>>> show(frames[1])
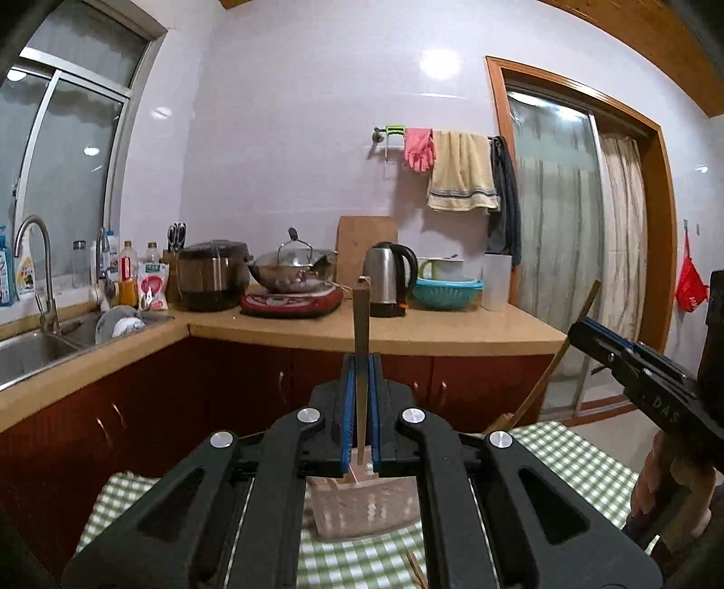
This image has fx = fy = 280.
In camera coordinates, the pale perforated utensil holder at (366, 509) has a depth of 0.277 metres.
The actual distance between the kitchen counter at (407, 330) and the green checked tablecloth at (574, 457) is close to 0.548 metres.
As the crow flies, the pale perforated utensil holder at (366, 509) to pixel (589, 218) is 1.897 metres.
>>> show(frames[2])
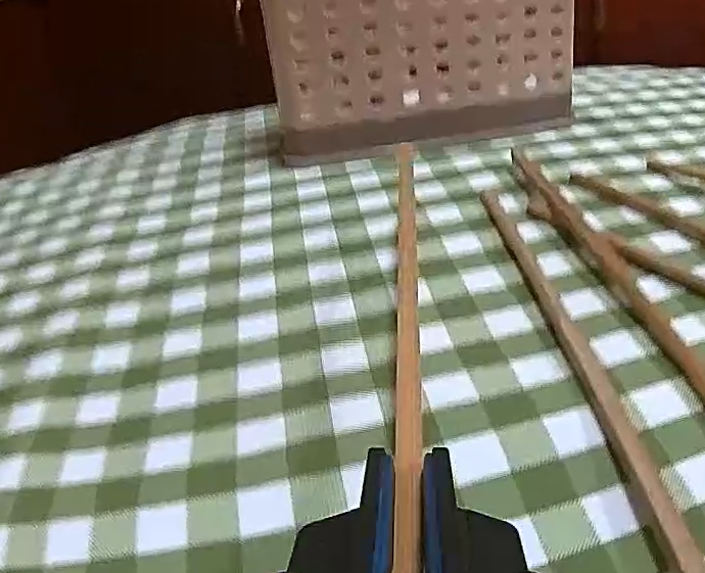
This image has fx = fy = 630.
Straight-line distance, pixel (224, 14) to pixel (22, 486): 0.714 metres.
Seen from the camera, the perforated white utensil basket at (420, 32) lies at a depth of 0.321 metres.
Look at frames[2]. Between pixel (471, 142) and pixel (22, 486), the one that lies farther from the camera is pixel (471, 142).
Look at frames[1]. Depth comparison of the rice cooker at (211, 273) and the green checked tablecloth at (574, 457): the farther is the rice cooker.
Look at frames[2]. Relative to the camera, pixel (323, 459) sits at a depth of 0.169 metres.
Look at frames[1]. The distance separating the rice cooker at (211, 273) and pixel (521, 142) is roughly 1.724 metres.
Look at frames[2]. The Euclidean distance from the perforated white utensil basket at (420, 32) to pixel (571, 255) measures 0.157 metres.
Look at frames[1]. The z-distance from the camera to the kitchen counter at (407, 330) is 0.740 metres.
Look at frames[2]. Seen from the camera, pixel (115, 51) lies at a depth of 0.809 metres.
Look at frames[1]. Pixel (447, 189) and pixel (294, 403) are 0.982 metres apart.
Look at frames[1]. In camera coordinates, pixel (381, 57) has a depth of 1.056 metres.
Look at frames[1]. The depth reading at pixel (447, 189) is 1.068 metres.
